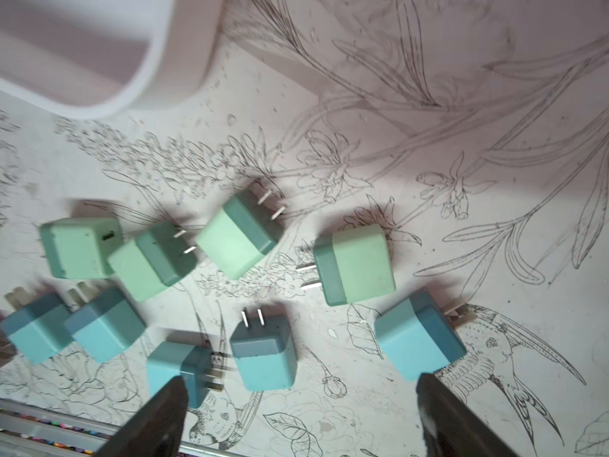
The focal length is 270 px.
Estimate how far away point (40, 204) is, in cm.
22.3
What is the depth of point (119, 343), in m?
0.22
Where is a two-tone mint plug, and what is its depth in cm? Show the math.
Pixel: (353, 264)
Edges: (336, 232), (353, 302)
Apparent span = √((353 − 336)² + (302 − 232)²) = 72 px
Physical span ≈ 4.4 cm
Depth = focal length × physical span ÷ apparent span = 270 × 4.4 ÷ 72 = 16.5 cm
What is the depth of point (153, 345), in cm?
24.6
